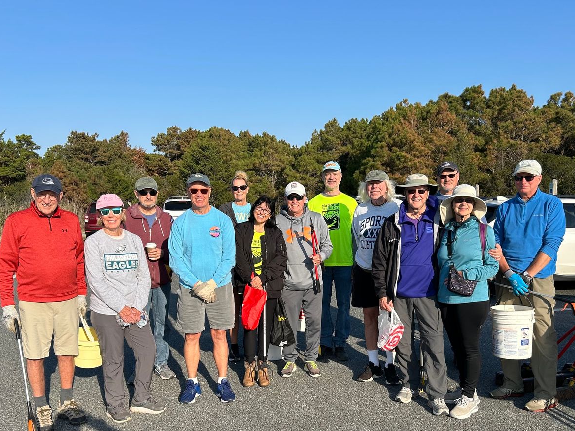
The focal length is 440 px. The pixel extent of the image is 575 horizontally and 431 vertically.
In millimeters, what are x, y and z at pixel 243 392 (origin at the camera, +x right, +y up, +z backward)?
(-427, -1696, -4212)

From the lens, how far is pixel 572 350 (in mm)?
5191

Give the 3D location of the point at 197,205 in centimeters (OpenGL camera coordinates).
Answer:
(-85, 9, -412)

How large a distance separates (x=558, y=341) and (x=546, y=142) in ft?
105

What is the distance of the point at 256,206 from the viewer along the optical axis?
14.5 ft

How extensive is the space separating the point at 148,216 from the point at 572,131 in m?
35.5

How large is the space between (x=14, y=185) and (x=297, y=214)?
35.0 m

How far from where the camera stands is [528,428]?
3415 millimetres

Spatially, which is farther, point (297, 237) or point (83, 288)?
point (297, 237)

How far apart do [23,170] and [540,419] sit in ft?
138

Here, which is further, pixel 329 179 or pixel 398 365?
pixel 329 179

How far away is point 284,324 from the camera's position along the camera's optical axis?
4441 millimetres

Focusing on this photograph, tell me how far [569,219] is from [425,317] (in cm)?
570

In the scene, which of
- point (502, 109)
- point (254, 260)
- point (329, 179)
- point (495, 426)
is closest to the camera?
point (495, 426)

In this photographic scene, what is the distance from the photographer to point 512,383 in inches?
156

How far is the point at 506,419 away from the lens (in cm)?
356

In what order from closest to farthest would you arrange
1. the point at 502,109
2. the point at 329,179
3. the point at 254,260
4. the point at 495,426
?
1. the point at 495,426
2. the point at 254,260
3. the point at 329,179
4. the point at 502,109

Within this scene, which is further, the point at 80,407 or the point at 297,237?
the point at 297,237

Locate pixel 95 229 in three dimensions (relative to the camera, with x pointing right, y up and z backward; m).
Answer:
(-7.12, -0.51, -16.26)

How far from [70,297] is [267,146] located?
37.5m

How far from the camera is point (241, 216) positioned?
211 inches

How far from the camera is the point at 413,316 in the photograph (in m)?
3.99

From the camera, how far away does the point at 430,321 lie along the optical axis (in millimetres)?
3831
